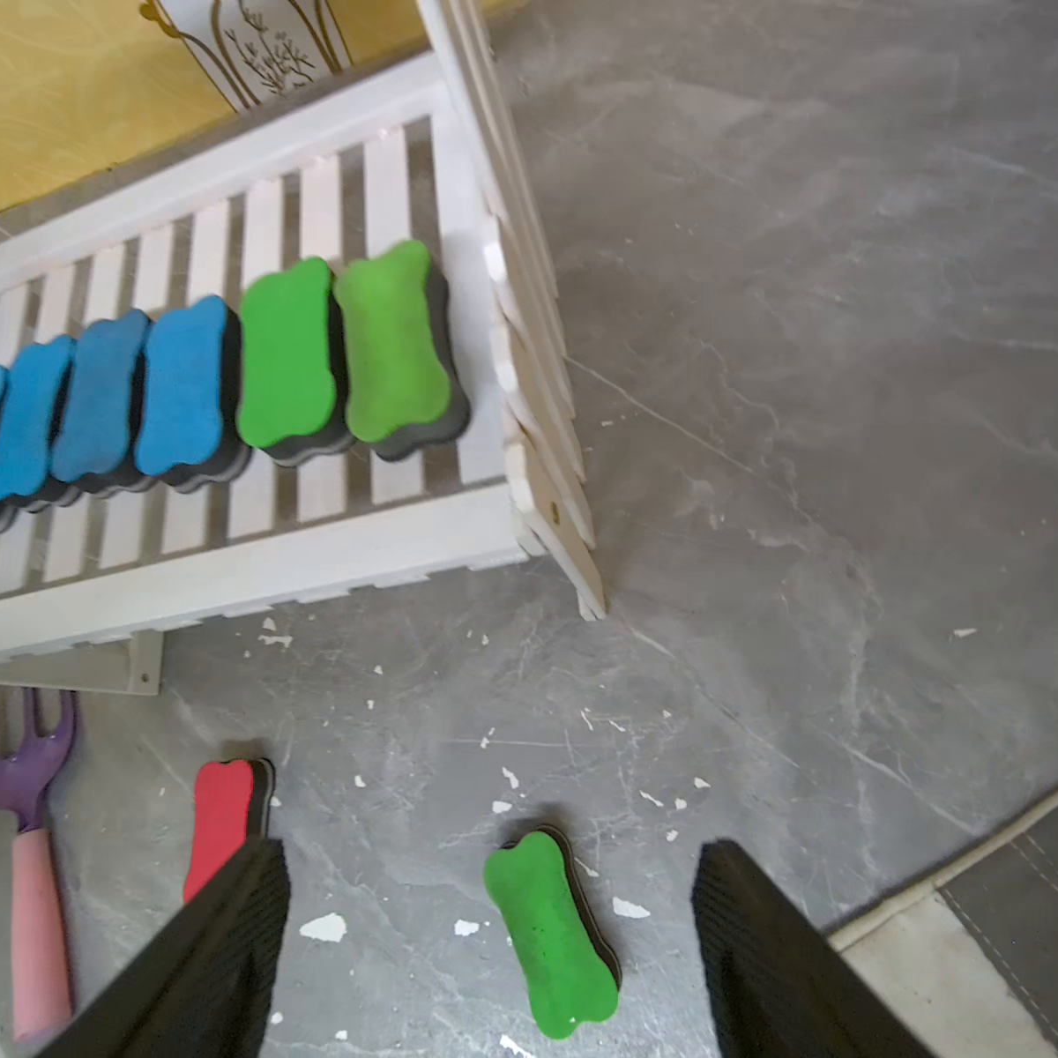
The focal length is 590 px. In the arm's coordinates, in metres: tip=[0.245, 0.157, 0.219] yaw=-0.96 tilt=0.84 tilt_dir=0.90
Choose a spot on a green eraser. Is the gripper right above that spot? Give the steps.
Green eraser: at (528, 875)
Where the gripper would land: (617, 794)
Error right in the image ≈ -0.040 m
Error up in the image ≈ -0.032 m
Image right, in the arm's axes = (cos(yaw), sin(yaw)) = (cos(-0.96), sin(-0.96)) = (0.574, -0.819)
Image up, in the arm's axes = (-sin(yaw), cos(yaw)) = (0.819, 0.574)
Move = error right × image right + error up × image up = -0.040 × (0.574, -0.819) + (-0.032) × (0.819, 0.574) = (-0.049, 0.014) m
New position = tip + move = (0.245, 0.157) + (-0.049, 0.014) = (0.196, 0.171) m
Length of the move = √((-0.049)² + 0.014²) = 0.051 m
Lined up (within 0.02 m)? 0.051 ≥ 0.02, so no
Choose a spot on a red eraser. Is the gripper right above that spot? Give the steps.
Red eraser: at (234, 784)
Where the gripper would land: (617, 794)
Error right in the image ≈ -0.203 m
Error up in the image ≈ 0.000 m
Image right, in the arm's axes = (cos(yaw), sin(yaw)) = (cos(-0.96), sin(-0.96)) = (0.574, -0.819)
Image up, in the arm's axes = (-sin(yaw), cos(yaw)) = (0.819, 0.574)
Move = error right × image right + error up × image up = -0.203 × (0.574, -0.819) + 0.000 × (0.819, 0.574) = (-0.117, 0.166) m
New position = tip + move = (0.245, 0.157) + (-0.117, 0.166) = (0.128, 0.323) m
Length of the move = √((-0.117)² + 0.166²) = 0.203 m
Lined up (within 0.02 m)? 0.203 ≥ 0.02, so no
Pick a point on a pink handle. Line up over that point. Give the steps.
Pink handle: at (34, 931)
Where the gripper would land: (617, 794)
Error right in the image ≈ -0.331 m
Error up in the image ≈ -0.075 m
Image right, in the arm's axes = (cos(yaw), sin(yaw)) = (cos(-0.96), sin(-0.96)) = (0.574, -0.819)
Image up, in the arm's axes = (-sin(yaw), cos(yaw)) = (0.819, 0.574)
Move = error right × image right + error up × image up = -0.331 × (0.574, -0.819) + (-0.075) × (0.819, 0.574) = (-0.251, 0.228) m
New position = tip + move = (0.245, 0.157) + (-0.251, 0.228) = (-0.006, 0.385) m
Length of the move = √((-0.251)² + 0.228²) = 0.339 m
Lined up already (within 0.02 m)? 0.339 ≥ 0.02, so no
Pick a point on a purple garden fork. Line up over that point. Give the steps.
Purple garden fork: at (17, 777)
Where the gripper would land: (617, 794)
Error right in the image ≈ -0.383 m
Error up in the image ≈ 0.001 m
Image right, in the arm's axes = (cos(yaw), sin(yaw)) = (cos(-0.96), sin(-0.96)) = (0.574, -0.819)
Image up, in the arm's axes = (-sin(yaw), cos(yaw)) = (0.819, 0.574)
Move = error right × image right + error up × image up = -0.383 × (0.574, -0.819) + 0.001 × (0.819, 0.574) = (-0.219, 0.314) m
New position = tip + move = (0.245, 0.157) + (-0.219, 0.314) = (0.026, 0.471) m
Length of the move = √((-0.219)² + 0.314²) = 0.383 m
Lined up already (within 0.02 m)? 0.383 ≥ 0.02, so no
